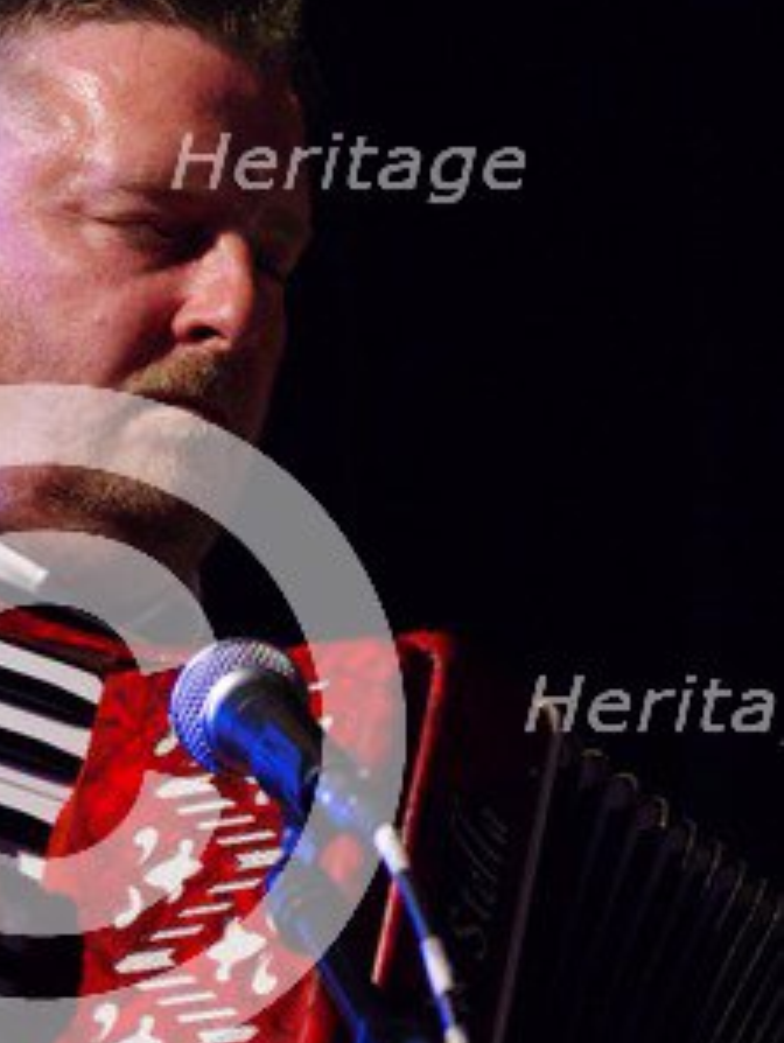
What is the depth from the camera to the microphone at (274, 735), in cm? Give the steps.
Opposite edges: (216, 641), (296, 832)
True size across the view: about 6.5 cm
Size in the image = sqrt((296 - 216)^2 + (832 - 641)^2) = 207 px
Focal length: about 9040 px
Depth = focal length * true size / size in the image = 9040 * 6.5 / 207 = 283.9 cm
